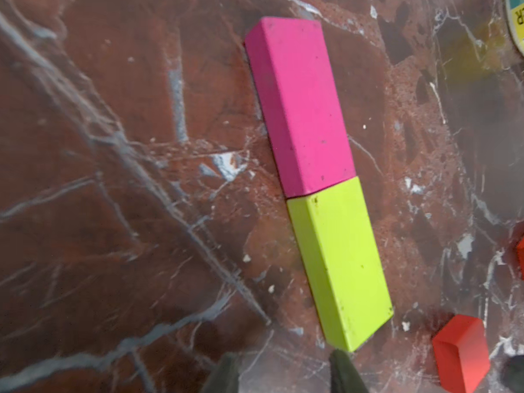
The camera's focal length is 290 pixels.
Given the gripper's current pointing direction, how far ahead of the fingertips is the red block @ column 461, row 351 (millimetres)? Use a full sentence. Along the gripper's pointing direction, the red block @ column 461, row 351 lies ahead of the fingertips by 44 millimetres.
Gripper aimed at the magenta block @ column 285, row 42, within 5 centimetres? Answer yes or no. no
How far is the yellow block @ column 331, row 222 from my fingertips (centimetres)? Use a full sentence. The straight-line distance between the gripper tips and the yellow block @ column 331, row 222 is 4.9 centimetres.
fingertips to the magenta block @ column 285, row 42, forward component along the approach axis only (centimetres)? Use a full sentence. The approach-axis offset between the TCP and the magenta block @ column 285, row 42 is 5.6 centimetres.
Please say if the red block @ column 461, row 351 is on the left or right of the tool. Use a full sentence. In this image, the red block @ column 461, row 351 sits on the gripper's right.
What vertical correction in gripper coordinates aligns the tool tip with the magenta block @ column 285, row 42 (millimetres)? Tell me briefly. Go 88 millimetres up.
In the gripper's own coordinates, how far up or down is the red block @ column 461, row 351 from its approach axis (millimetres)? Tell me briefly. Go 51 millimetres down.
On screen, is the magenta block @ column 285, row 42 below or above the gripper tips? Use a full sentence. In the picture, the magenta block @ column 285, row 42 is above the gripper tips.
